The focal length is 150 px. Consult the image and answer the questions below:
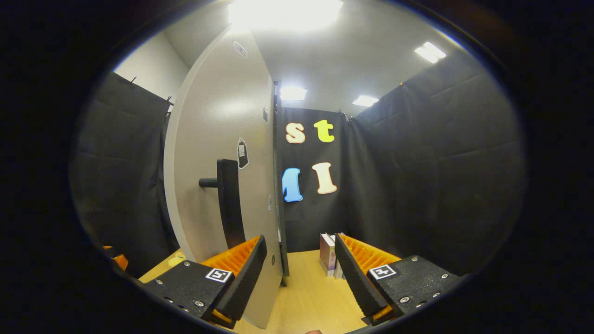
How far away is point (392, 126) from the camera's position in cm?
78.4

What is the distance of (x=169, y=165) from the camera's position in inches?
3.20

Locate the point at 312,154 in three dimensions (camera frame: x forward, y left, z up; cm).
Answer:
(118.8, -11.8, 14.7)

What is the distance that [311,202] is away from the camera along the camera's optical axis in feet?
3.500

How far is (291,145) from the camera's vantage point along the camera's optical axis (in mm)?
1173

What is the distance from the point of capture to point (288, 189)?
41.77 inches

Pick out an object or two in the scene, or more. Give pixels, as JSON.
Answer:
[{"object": "counter", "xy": [311, 301]}, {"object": "door", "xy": [218, 185]}]

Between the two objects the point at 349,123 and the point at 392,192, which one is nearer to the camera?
the point at 392,192

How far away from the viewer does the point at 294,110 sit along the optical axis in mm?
1300

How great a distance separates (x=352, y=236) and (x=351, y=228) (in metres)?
0.081

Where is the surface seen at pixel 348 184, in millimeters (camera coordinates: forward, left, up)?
(1129, -397, -129)

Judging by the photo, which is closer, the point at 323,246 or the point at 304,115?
the point at 323,246

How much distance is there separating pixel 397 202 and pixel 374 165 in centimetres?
34.6

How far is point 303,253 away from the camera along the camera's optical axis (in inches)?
31.49

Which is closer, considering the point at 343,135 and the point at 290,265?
the point at 290,265

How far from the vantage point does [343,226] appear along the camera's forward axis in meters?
1.061

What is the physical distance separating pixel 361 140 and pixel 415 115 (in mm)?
531

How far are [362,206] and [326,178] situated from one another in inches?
14.63
